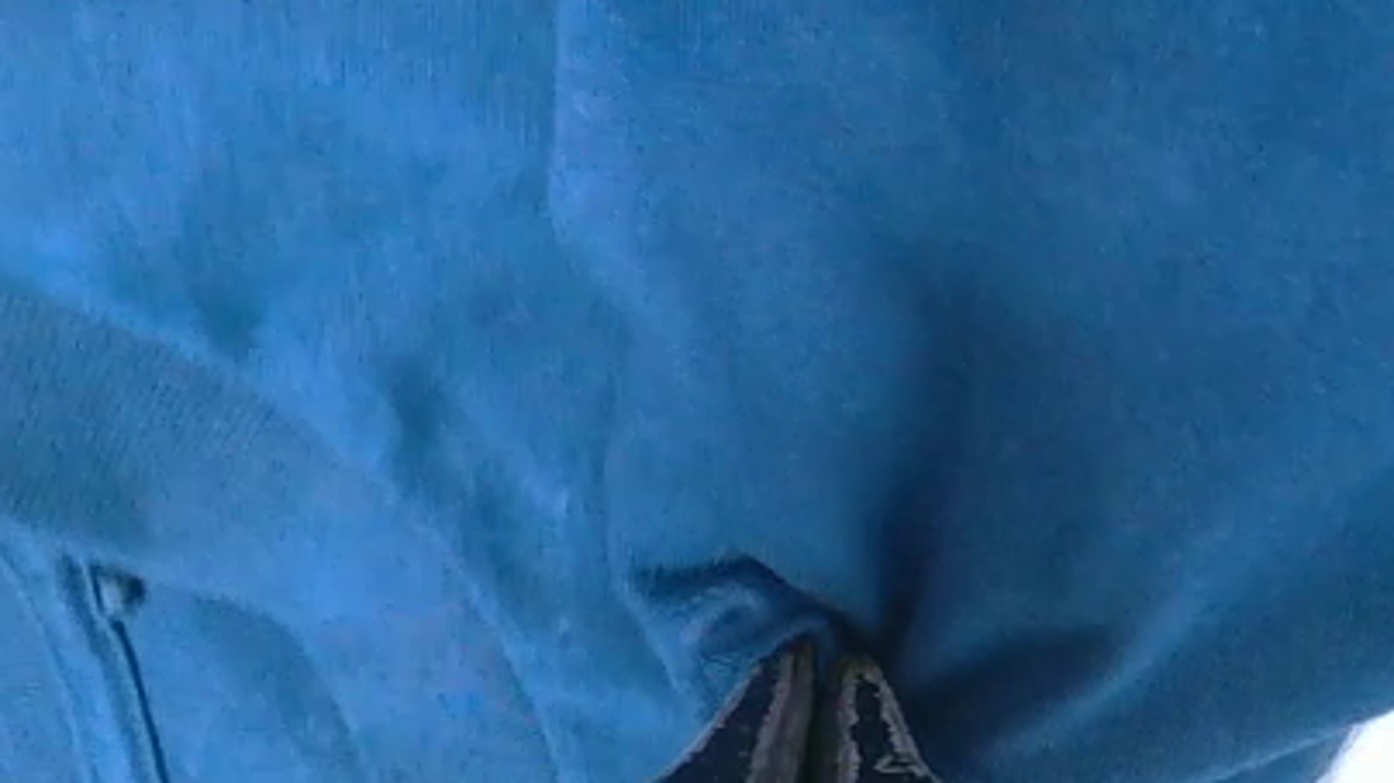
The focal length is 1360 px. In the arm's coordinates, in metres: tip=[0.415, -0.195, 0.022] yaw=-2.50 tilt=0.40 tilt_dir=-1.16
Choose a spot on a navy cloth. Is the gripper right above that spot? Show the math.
Navy cloth: at (1178, 219)
Where the gripper would land: (822, 657)
Offset right in the image: about 0.035 m
Offset up in the image: about 0.051 m
Image right, in the arm's axes = (cos(yaw), sin(yaw)) = (cos(-2.50), sin(-2.50)) = (-0.801, -0.598)
Image up, in the arm's axes = (-sin(yaw), cos(yaw)) = (0.598, -0.801)
Move = offset right * image right + offset up * image up = 0.035 * (-0.801, -0.598) + 0.051 * (0.598, -0.801) = (0.002, -0.062) m
Target = tip + move = (0.415, -0.195) + (0.002, -0.062) = (0.417, -0.257) m
Distance to move = sqrt(0.002^2 + (-0.062)^2) = 0.062 m
Lined up (within 0.02 m)? 0.062 >= 0.02, so no
